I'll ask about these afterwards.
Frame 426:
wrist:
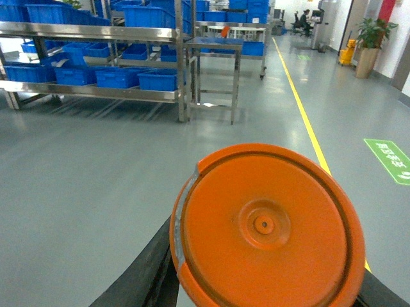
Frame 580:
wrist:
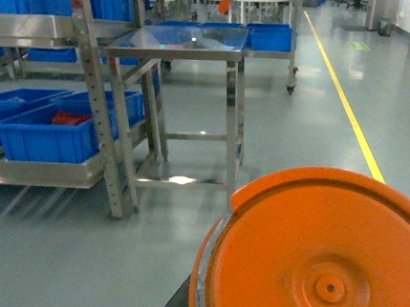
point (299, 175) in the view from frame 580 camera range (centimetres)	6.9
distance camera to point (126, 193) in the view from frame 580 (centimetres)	193.1
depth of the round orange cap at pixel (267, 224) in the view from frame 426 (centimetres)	6.7
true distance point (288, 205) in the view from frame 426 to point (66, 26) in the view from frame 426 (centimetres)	273.3
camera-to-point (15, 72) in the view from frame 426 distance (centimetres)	253.6
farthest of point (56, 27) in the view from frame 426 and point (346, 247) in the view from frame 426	point (56, 27) in the view from frame 426
